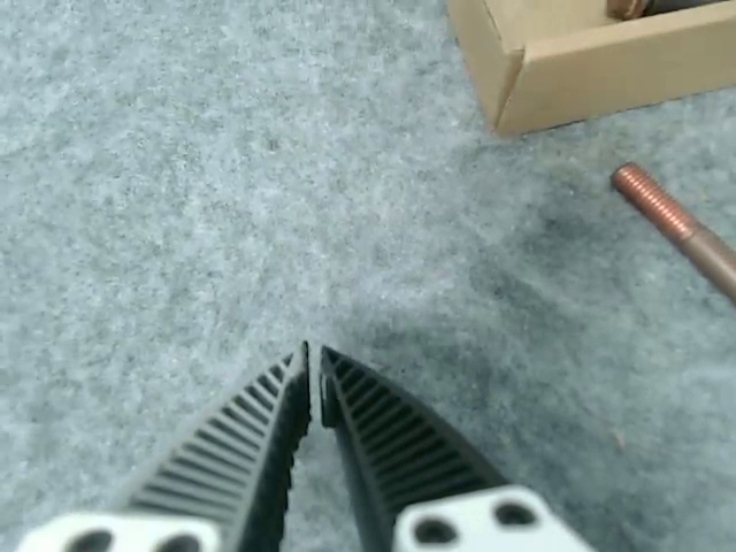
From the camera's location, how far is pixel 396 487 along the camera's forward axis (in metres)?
0.084

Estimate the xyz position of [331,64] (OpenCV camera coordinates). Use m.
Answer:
(-0.013, -0.079, 0.191)

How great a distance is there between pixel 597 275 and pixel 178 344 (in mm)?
132

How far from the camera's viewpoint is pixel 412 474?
86 millimetres

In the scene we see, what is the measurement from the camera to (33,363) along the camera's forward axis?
16.7cm

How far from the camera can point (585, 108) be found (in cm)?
16.9

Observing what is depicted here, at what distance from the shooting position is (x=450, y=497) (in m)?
0.080

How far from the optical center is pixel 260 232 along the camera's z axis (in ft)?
0.569

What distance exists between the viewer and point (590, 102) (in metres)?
0.167

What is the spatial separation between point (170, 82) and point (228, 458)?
157 millimetres

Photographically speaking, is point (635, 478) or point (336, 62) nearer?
point (635, 478)

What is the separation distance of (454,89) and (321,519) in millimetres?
146

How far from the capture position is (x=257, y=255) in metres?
0.171

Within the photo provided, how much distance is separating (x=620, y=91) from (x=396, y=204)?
7.8 centimetres

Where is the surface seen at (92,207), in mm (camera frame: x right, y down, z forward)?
(-96, -25, 182)

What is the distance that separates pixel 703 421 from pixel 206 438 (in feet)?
0.435

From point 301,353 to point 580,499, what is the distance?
86 mm

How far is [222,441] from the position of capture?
91mm

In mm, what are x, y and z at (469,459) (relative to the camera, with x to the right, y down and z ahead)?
(17, 30, 87)
